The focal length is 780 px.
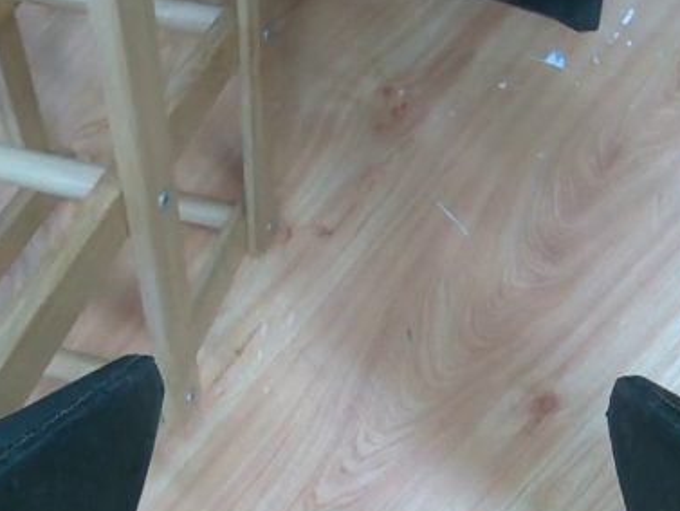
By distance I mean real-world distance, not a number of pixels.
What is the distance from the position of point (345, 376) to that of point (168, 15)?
191 millimetres

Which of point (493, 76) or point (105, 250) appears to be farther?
point (493, 76)

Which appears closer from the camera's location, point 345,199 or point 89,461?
point 89,461

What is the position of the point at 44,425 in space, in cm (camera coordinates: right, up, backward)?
(-4.0, -2.3, -10.8)

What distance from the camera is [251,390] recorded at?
40.7 centimetres

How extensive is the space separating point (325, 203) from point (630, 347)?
170mm

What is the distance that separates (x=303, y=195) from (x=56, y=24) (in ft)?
0.535

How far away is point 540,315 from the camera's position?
38.6 centimetres

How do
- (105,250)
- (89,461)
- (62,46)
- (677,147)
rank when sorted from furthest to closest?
(62,46)
(677,147)
(105,250)
(89,461)

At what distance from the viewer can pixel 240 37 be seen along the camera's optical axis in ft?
1.032

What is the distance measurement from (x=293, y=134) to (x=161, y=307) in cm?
16.0

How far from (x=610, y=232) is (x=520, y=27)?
0.112 metres

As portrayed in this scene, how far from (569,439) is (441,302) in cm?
9.4

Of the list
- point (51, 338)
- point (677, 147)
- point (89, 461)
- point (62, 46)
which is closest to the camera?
point (89, 461)

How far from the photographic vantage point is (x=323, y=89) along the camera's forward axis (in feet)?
1.331

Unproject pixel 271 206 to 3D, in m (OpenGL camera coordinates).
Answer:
(-0.034, 0.024, -0.394)

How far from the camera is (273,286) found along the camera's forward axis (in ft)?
1.335

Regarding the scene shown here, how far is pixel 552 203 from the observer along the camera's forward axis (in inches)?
15.23

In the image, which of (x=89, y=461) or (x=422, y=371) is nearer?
(x=89, y=461)

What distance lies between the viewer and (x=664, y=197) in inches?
14.90

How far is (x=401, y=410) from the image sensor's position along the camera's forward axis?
395mm

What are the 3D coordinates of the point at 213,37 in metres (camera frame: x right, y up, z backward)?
(-0.047, 0.082, -0.301)

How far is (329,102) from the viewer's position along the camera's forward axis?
1.329ft
